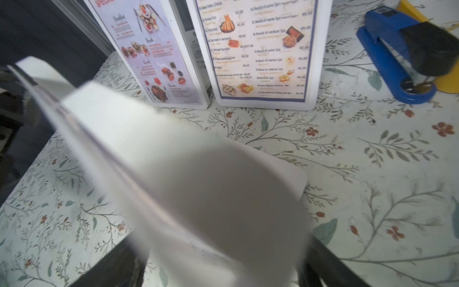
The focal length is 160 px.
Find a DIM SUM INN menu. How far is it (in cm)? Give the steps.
Location: (259, 34)
Edges: (209, 50), (309, 50)
Span in pixels = 309 - 209 = 100 px
True span ~ 13.9 cm
Distance from the camera = focal length * true span / span in pixels = 160 * 13.9 / 100 = 22.2 cm
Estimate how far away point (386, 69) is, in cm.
22.3
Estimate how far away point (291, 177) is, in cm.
21.4
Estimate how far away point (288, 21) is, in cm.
18.5
